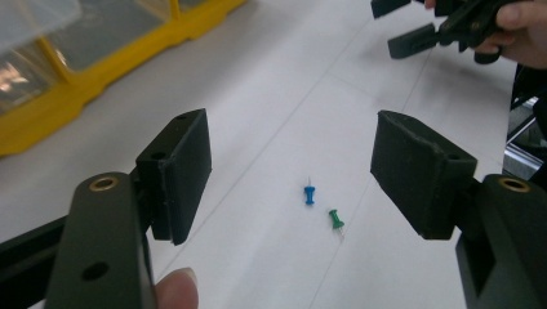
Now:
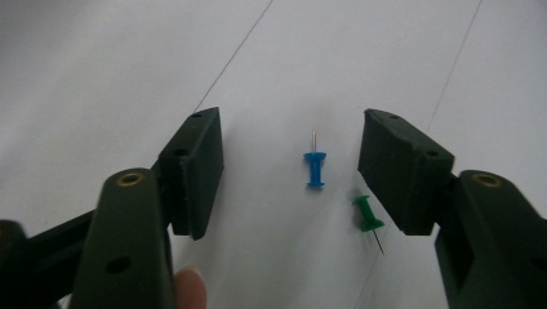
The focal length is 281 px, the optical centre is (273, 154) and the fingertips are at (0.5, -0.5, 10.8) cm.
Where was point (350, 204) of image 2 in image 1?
[327, 215]
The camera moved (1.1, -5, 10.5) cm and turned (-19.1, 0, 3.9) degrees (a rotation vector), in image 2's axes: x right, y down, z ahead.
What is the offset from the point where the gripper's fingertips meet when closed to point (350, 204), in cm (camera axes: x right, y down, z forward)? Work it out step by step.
In image 1: (327, 215)
Lens distortion: small
With the camera's turn undone = (327, 215) rotated by (19.1, 0, -3.9) degrees = (327, 117)
Shift in y = 117 - 204 = -87 px
Pixels from centre = 117 - 154 = -37 px
Depth = (focal length · move down - pixels from centre · move ahead) / shift = (281 · (-5) - (-37) · 10.5) / (-87) = (-1405 - (-388.5)) / (-87) = -1016.5 / (-87) = 11.7 cm
Right of the camera = (x - centre x) · depth / focal length = (350 - 273) · 11.7 / 281 = 3.2 cm
Down from the camera = (y - centre y) · depth / focal length = (204 - 154) · 11.7 / 281 = 2.1 cm
Offset = (right, down, depth) - fingertips = (3.2, 2.1, 11.7) - (0.5, -0.5, 10.8) = (2.7, 2.6, 0.9) cm
Would the fingertips close on that exact spot? no
